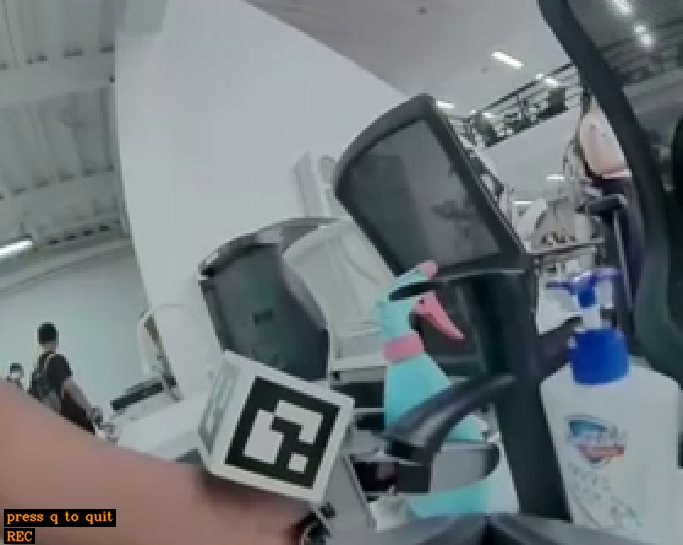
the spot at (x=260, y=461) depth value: 19 centimeters.
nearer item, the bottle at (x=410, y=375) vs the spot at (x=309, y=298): The bottle at (x=410, y=375).
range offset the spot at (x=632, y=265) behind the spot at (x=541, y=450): 37 centimeters.
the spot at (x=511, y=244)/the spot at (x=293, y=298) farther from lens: The spot at (x=293, y=298).
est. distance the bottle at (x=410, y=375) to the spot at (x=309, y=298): 127 centimeters.
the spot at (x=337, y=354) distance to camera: 141 centimeters.
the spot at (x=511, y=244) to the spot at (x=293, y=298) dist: 104 centimeters.
